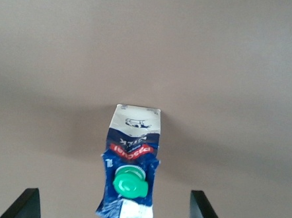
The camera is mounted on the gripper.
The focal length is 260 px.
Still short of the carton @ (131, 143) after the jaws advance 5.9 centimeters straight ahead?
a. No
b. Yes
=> b
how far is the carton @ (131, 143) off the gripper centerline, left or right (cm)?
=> right 0.8 centimeters
